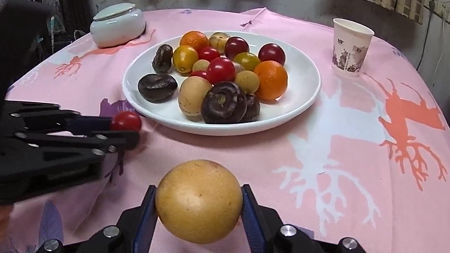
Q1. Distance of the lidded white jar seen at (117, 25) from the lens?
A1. Roughly 406 millimeters

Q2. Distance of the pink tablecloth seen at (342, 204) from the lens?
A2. Roughly 144 millimeters

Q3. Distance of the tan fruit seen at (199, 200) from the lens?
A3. Roughly 95 millimeters

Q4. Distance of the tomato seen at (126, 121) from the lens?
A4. Roughly 189 millimeters

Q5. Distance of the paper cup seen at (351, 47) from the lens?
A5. Roughly 242 millimeters

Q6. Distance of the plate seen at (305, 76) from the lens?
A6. Roughly 252 millimeters

